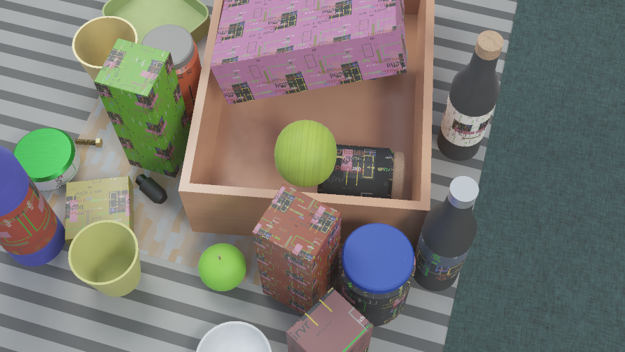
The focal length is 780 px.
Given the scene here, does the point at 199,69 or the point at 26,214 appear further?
the point at 199,69

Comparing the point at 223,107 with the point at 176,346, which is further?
the point at 223,107

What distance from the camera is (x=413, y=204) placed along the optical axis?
92.2cm

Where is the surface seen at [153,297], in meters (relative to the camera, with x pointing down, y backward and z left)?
(0.155, -0.996, 0.203)

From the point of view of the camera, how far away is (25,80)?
1.153 meters

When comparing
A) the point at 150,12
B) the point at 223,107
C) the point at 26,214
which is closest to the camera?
the point at 26,214

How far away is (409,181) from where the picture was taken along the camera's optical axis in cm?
106.8

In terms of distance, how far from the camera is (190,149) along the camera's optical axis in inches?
37.73

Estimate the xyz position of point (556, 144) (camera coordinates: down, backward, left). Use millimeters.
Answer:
(-84, -2069, -647)

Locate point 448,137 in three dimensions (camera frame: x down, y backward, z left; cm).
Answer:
(-5.2, -105.0, -18.3)

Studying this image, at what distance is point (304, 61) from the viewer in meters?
0.942

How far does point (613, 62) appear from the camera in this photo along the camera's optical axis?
2.191 m

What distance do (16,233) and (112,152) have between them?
0.208 m

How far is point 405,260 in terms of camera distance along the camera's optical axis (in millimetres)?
878

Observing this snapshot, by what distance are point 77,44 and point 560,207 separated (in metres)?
1.343

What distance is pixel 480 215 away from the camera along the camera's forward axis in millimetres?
1973

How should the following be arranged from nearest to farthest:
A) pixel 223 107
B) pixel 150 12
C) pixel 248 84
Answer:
pixel 248 84
pixel 223 107
pixel 150 12

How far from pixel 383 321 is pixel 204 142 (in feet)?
1.061

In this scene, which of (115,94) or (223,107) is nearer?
(115,94)

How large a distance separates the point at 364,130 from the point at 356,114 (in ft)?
0.091

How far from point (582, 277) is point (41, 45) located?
1357mm

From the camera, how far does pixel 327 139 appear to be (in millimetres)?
930

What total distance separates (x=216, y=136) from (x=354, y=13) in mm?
280
